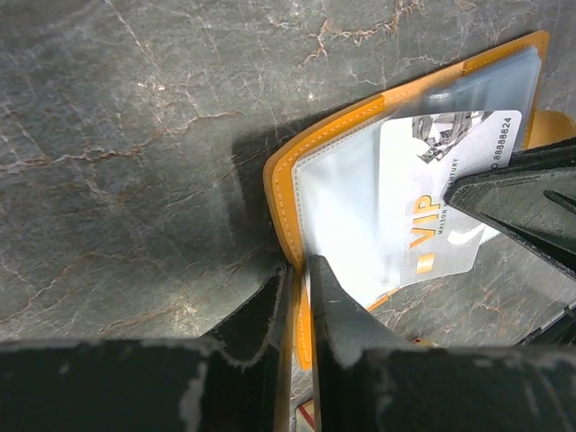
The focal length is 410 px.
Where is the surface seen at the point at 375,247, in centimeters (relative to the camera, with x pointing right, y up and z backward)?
(3.6, -1.3, -16.8)

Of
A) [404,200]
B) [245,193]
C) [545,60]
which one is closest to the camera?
[245,193]

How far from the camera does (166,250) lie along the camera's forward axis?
12.2 centimetres

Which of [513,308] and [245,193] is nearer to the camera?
[245,193]

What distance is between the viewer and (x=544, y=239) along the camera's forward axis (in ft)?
0.541

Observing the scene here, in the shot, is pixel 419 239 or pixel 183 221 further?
pixel 419 239

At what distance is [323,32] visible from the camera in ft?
0.392

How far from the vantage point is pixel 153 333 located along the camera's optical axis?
0.436 ft

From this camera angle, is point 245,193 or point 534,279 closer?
point 245,193

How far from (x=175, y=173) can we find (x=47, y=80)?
37 mm

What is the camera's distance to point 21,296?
105mm

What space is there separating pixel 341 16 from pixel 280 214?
63 mm

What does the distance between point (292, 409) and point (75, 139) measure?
16.2cm

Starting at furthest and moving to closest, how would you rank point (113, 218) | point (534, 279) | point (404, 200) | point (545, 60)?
point (534, 279)
point (545, 60)
point (404, 200)
point (113, 218)

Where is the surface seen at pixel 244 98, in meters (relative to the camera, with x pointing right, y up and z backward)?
(-0.012, 0.033, -0.115)

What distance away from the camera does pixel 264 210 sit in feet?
0.448

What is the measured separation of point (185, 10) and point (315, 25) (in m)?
0.039

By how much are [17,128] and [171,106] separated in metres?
0.034

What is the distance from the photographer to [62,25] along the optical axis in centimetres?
8.6

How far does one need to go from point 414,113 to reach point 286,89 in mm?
59

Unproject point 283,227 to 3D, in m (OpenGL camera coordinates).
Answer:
(-0.001, -0.004, -0.132)

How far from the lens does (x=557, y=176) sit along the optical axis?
0.146 m

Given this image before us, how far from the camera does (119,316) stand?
123mm
